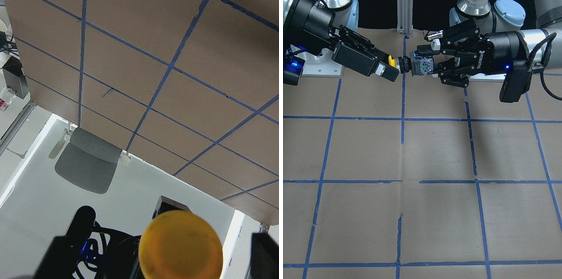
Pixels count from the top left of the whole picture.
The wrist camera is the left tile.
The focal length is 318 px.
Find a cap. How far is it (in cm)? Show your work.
Pixel: (181, 253)
Edges: (138, 251), (222, 251)
Apparent span = 222 - 138 = 84 px
Real span ≈ 5.4 cm
Distance from the camera = focal length * real span / apparent span = 318 * 5.4 / 84 = 20.4 cm
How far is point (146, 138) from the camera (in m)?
1.20
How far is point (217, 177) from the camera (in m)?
1.22
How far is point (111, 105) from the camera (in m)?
1.10
